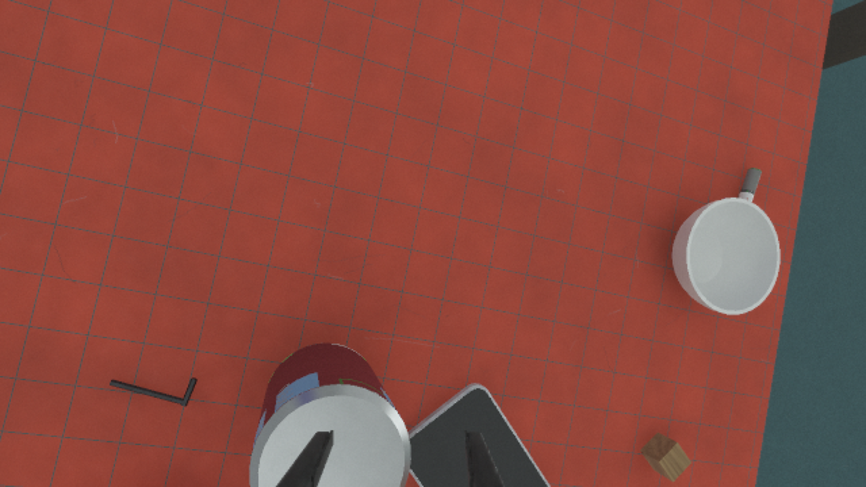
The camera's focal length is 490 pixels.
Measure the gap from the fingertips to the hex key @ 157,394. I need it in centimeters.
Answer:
around 22.8 centimeters
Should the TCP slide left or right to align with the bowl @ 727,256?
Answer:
right
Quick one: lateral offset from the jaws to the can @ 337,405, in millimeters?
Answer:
left: 34 millimeters
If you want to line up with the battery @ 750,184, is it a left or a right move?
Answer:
right
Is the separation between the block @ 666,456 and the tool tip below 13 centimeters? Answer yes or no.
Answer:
no
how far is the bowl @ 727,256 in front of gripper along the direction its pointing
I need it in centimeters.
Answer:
around 27.6 centimeters
